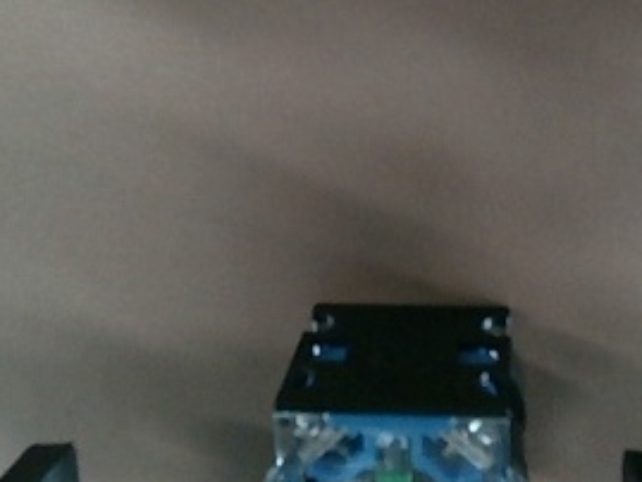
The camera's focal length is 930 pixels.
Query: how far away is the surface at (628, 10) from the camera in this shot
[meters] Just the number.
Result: 0.121
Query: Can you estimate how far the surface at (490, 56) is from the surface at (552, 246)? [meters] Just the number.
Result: 0.032
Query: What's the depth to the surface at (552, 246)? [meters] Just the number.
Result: 0.140
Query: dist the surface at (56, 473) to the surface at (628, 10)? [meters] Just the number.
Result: 0.110
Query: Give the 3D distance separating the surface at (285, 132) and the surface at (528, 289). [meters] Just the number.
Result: 0.045
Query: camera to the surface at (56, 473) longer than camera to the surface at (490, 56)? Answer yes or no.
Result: Yes
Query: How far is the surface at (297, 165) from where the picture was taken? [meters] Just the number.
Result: 0.142
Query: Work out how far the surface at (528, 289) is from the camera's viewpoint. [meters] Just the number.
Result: 0.145
